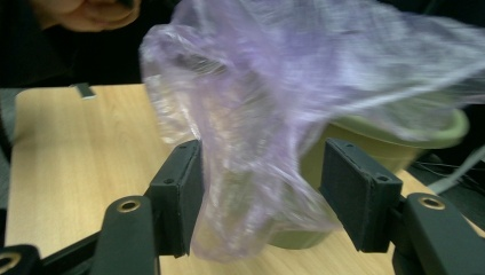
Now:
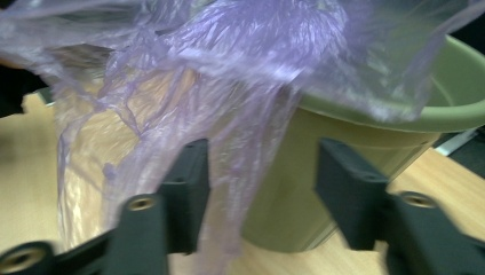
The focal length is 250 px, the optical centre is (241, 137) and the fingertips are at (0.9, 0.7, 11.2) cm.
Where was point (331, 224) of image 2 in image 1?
[323, 227]
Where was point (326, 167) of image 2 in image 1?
[333, 168]
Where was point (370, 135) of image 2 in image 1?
[366, 145]
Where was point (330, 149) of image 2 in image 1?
[339, 149]
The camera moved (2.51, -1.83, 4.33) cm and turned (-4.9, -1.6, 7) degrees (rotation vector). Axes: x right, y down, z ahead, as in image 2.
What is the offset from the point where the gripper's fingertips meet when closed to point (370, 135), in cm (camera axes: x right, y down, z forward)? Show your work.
In image 1: (366, 145)
Lens distortion: small
Without the rotation = (366, 145) rotated by (4.9, 1.6, -7) degrees = (374, 108)
Parallax in y = 108 − 135 = -27 px
Pixels from centre = 108 − 137 = -29 px
Depth = (focal length × move down − pixels from centre × move ahead) ÷ parallax = (250 × (-1.83) − (-29) × 4.33) ÷ (-27) = (-457.5 − (-125.57)) ÷ (-27) = -331.93 ÷ (-27) = 12.3 cm
Right of the camera = (x − centre x) × depth ÷ focal length = (370 − 241) × 12.3 ÷ 250 = 6.3 cm
Down from the camera = (y − centre y) × depth ÷ focal length = (135 − 137) × 12.3 ÷ 250 = -0.1 cm
Offset = (right, down, depth) − fingertips = (6.3, -0.1, 12.3) − (0.9, 0.7, 11.2) = (5.4, -0.8, 1.1) cm
Would the fingertips close on that exact spot? no
